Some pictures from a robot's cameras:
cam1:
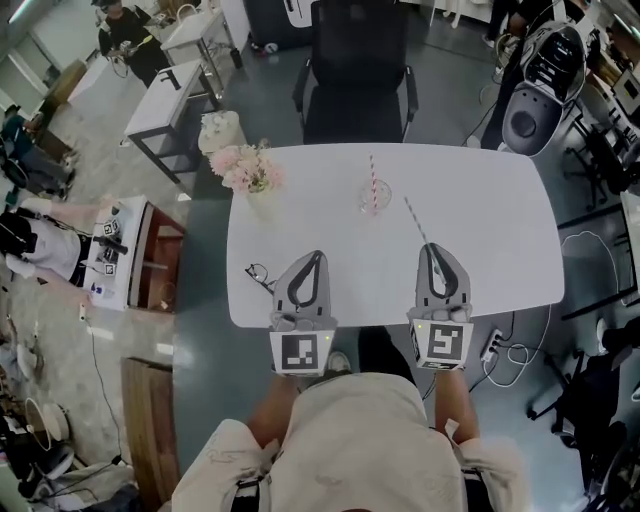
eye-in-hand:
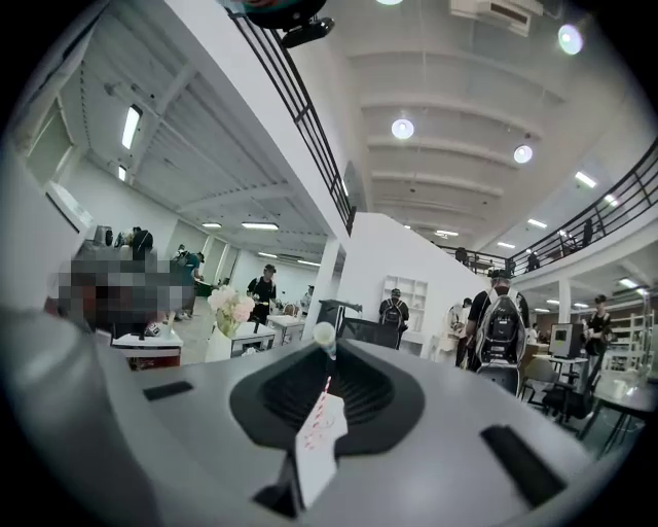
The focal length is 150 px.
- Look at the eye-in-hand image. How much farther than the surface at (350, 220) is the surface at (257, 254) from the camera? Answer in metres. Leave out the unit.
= 2.49
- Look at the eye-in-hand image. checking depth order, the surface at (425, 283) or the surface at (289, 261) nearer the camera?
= surface at (425, 283)
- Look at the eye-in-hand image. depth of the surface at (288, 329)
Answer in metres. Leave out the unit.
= 2.88
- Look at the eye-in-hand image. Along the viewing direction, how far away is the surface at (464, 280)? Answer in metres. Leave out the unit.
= 3.30
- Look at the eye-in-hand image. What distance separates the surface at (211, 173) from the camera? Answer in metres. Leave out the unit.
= 2.32
